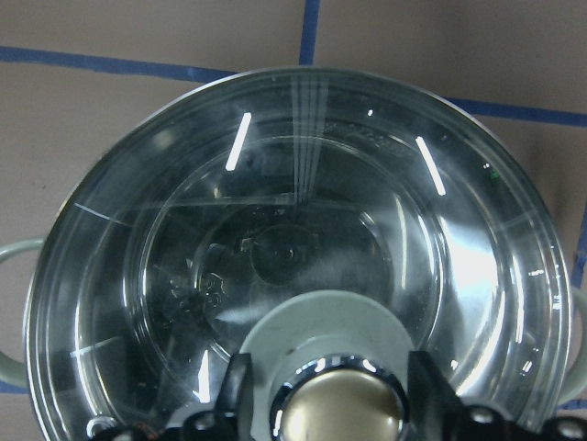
i need the depth for the spot at pixel (393, 131)
(Unit: inches) Digits only. -> 8.0
The spot at pixel (127, 88) — depth, in inches? Digits only. -> 11.5
how far away is the spot at pixel (544, 189) from the camera in this shot
(Unit: inches) Digits only. -> 12.9
What depth would a depth sensor at the camera report for the spot at pixel (543, 71), in inches? Digits only. -> 12.4
Distance of the spot at pixel (71, 154) from camera < 7 in? -> no
What's the z-distance of the spot at pixel (16, 128) from the camera, in inches? Digits only. -> 11.4
What's the distance from my viewpoint to the spot at pixel (32, 193), in inches? Digits only. -> 11.7
Roughly how far is the spot at pixel (544, 189) from the spot at pixel (127, 88) in the actual scene, in inches? Digits only. -> 12.5
